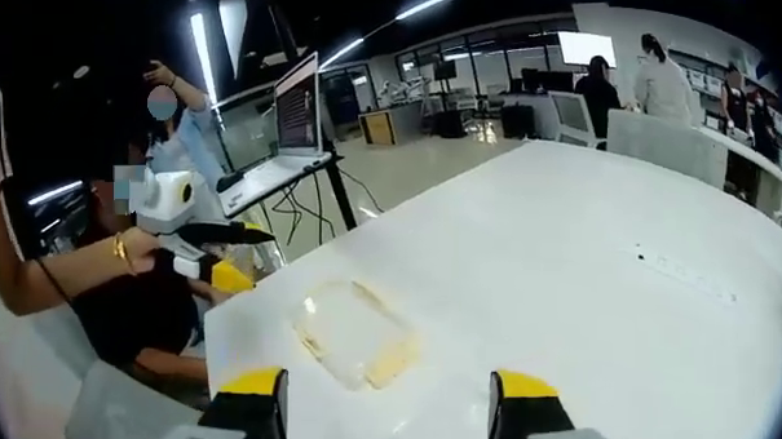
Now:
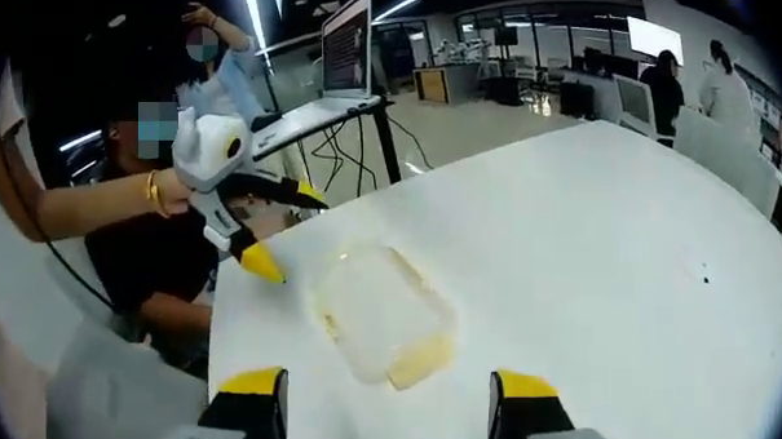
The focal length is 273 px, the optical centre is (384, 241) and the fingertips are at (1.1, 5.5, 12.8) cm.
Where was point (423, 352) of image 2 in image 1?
[393, 358]
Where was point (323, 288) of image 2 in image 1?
[303, 320]
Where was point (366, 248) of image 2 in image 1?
[334, 284]
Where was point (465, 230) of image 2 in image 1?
[417, 259]
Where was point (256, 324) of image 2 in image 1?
[247, 358]
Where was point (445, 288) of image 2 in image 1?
[404, 307]
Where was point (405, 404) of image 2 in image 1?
[385, 399]
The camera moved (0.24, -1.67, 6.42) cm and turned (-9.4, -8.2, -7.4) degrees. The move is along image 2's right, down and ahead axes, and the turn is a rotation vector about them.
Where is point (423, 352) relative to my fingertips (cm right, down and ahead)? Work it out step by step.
Same point in image 1: (393, 358)
Lens distortion: small
Corrected for the turn = (393, 358) rotated by (9.4, 8.2, 7.4) degrees = (419, 312)
Shift in y = 312 - 352 = -40 px
Pixels from centre = 312 - 241 = 71 px
Depth = (focal length * move down - pixels from centre * move ahead) / shift = (273 * (-1.67) - 71 * 6.42) / (-40) = (-455.91 - 455.82) / (-40) = -911.73 / (-40) = 22.8 cm
Right of the camera ≈ 3.5 cm
Down from the camera ≈ 9.9 cm
Offset = (right, down, depth) - fingertips = (3.5, 9.9, 22.8) - (1.1, 5.5, 12.8) = (2.4, 4.4, 10.0) cm
If I closed now, would that point be between the fingertips? no
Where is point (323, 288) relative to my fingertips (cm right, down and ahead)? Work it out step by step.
Same point in image 1: (303, 320)
Lens distortion: too large to triangulate
Depth by eye ≈ 31.6 cm
Right of the camera ≈ -7.2 cm
Down from the camera ≈ 5.6 cm
Offset = (right, down, depth) - fingertips = (-7.2, 5.6, 31.6) - (1.1, 5.5, 12.8) = (-8.3, 0.1, 18.8) cm
If I closed now, would that point be between the fingertips? no
